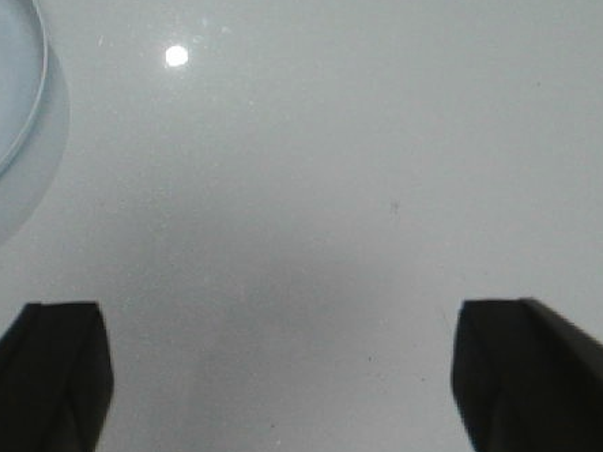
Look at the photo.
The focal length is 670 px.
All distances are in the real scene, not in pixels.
**For the log: distance between the spot at pixel <590, 33> and the spot at pixel <315, 405>? Round it.**
~25 cm

**At what distance from the camera does the spot at pixel <213, 241> appear? Round it.**
~33 cm

**Can you see whether the spot at pixel <315, 405> or the spot at pixel <590, 33> is farther from the camera?**
the spot at pixel <590, 33>

**The spot at pixel <120, 221> vs the spot at pixel <507, 304>: is the first one nearer the camera? Return a boolean.**
false

**Depth of the spot at pixel <430, 247> from the viewer? Round it.**
~33 cm

